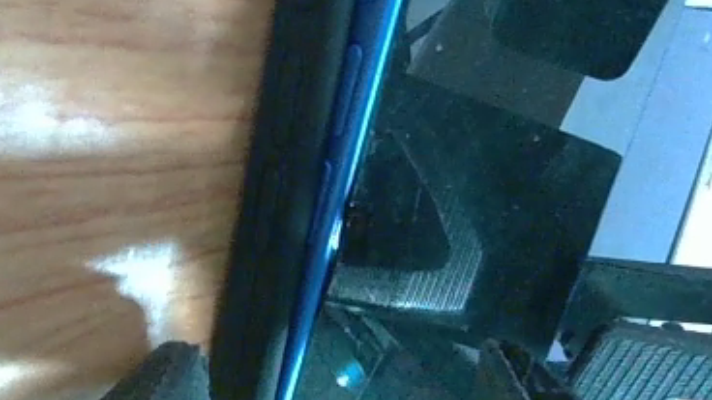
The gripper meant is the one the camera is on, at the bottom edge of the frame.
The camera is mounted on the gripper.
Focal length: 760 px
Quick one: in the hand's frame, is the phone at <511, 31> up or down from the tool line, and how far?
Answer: Up by 3.8 cm
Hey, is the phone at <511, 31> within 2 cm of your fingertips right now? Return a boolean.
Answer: False
